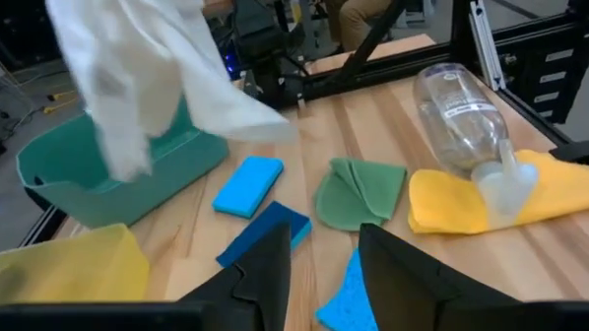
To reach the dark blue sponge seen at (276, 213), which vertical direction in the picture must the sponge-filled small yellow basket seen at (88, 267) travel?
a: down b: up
b
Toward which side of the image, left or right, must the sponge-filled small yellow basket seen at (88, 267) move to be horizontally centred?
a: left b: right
b
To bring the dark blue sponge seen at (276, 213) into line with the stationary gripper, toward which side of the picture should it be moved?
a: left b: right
b
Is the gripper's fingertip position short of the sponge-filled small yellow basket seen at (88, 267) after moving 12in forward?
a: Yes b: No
b
